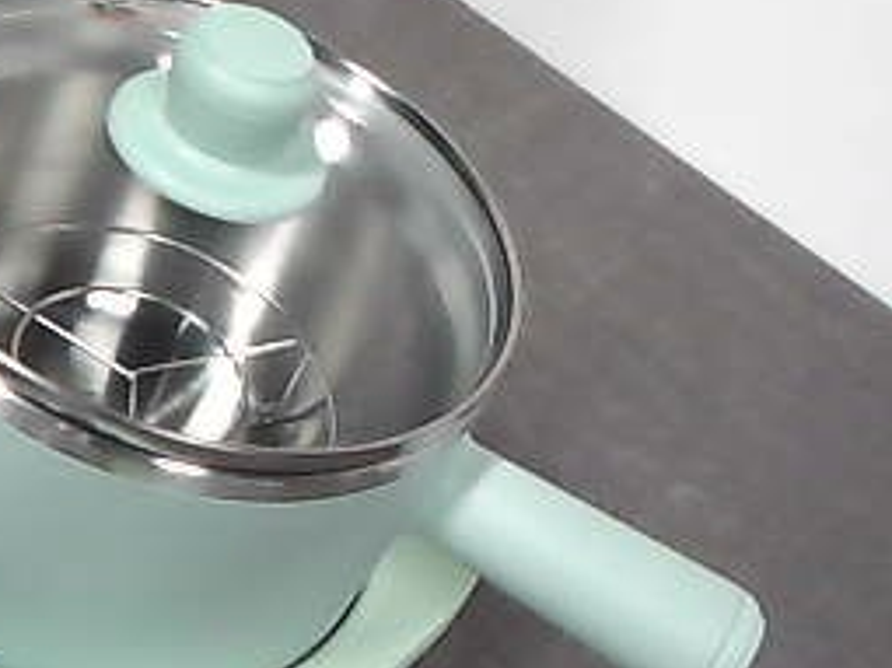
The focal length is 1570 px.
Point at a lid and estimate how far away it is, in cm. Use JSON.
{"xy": [239, 218], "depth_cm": 32.9}
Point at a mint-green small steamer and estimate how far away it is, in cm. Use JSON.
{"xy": [169, 295], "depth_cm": 40.5}
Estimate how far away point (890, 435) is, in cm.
63.9
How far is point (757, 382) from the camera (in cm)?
63.2
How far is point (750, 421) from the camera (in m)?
0.615
